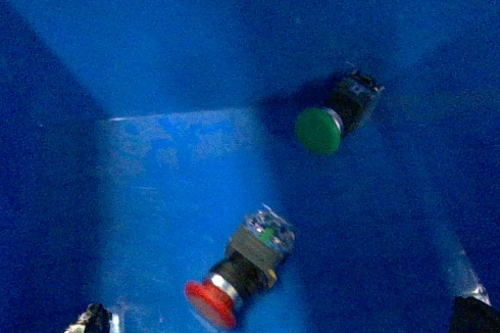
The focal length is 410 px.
Question: What advance is still needed to bring the fingertips level with the green-capped button @ x=320, y=131? Answer in cm.
Answer: 20.7 centimeters or so.

Question: Project the fingertip-to-red-capped button @ x=241, y=269 vector onto the approach axis: how long is it? Answer in cm.
Answer: That'd be 11.7 centimeters.

Question: how much left or right till im lined up with the green-capped button @ x=320, y=131
Answer in cm.
Answer: That's 4.4 centimeters to the right.

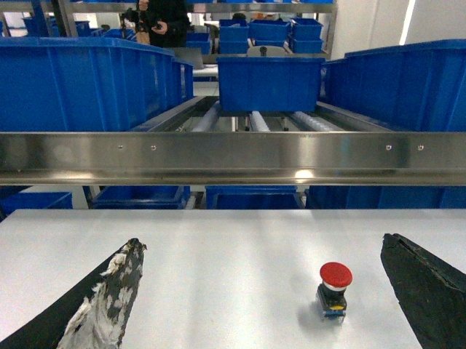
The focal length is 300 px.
Question: What advance is still needed to bring the fingertips level with the red button @ x=336, y=288? Answer in cm.
Answer: 15.7 centimeters or so.

Question: how much left or right till im lined up with the red button @ x=336, y=288
Answer in cm.
Answer: That's 10.6 centimeters to the right.

